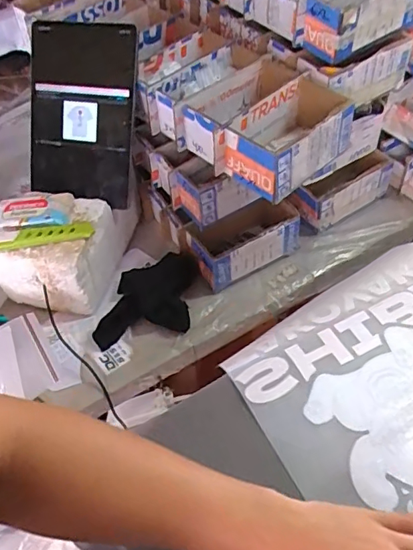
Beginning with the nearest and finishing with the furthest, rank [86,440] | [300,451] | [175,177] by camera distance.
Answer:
[86,440] < [300,451] < [175,177]

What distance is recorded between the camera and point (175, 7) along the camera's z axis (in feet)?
3.085

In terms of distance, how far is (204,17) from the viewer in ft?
2.868

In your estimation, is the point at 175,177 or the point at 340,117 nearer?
the point at 340,117

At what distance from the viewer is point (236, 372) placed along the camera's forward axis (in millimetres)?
518

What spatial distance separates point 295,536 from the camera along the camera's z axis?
1.185ft

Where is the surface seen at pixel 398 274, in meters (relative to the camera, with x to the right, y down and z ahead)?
(0.220, 0.000, 0.580)

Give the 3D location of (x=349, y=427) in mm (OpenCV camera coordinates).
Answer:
(134, 143, 471)

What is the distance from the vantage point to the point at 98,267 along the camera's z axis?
73.0 cm

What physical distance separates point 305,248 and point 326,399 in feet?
1.168

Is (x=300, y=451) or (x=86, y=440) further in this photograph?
(x=300, y=451)

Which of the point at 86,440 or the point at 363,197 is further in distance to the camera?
the point at 363,197

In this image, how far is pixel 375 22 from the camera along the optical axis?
2.235ft

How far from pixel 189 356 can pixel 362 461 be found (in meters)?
0.307

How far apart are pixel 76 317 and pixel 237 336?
23.9 cm

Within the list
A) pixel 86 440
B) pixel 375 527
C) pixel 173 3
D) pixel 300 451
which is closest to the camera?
pixel 86 440

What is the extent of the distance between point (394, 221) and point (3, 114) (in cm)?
90.9

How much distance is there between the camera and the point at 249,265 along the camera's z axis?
749 mm

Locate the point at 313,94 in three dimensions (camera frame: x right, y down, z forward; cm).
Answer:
(14.6, -24.6, 69.7)

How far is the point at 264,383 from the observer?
19.88 inches

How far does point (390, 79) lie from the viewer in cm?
75.2

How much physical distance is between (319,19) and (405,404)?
0.503m

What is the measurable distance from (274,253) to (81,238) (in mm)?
288
